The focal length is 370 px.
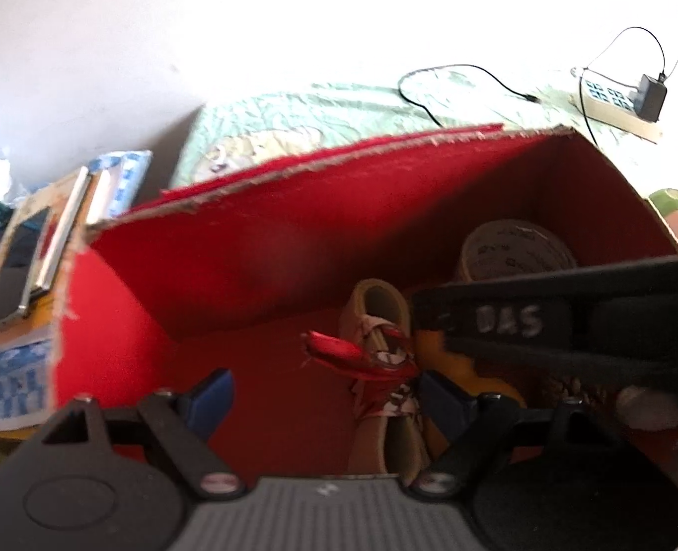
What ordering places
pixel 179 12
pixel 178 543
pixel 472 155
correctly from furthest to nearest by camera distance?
pixel 179 12
pixel 472 155
pixel 178 543

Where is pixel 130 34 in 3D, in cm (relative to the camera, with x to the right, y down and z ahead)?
(-29.7, -35.2, 38.7)

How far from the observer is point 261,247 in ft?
0.66

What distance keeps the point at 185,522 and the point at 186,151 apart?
1.518 ft

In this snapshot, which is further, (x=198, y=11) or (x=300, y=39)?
(x=300, y=39)

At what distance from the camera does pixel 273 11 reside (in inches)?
16.24

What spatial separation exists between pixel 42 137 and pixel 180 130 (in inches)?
10.63

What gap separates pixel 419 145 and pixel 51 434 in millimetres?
185

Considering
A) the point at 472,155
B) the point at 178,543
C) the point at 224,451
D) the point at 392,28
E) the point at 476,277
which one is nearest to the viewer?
the point at 178,543

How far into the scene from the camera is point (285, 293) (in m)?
0.24

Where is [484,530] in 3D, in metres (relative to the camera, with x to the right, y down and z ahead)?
(0.023, 0.040, 0.045)

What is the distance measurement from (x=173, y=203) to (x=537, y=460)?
17.1 centimetres

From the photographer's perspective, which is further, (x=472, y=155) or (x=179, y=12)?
(x=179, y=12)

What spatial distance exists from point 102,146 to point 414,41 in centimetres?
54.0

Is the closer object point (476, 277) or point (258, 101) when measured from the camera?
point (476, 277)

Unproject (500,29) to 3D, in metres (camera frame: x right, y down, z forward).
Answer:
(0.260, -0.396, 0.454)

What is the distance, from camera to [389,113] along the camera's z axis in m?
0.43

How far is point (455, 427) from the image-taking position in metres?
0.10

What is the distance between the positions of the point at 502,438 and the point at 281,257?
16.2cm

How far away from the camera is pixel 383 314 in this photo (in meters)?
0.23

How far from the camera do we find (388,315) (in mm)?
234

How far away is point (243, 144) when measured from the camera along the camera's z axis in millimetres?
415

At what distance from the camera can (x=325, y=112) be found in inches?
17.53
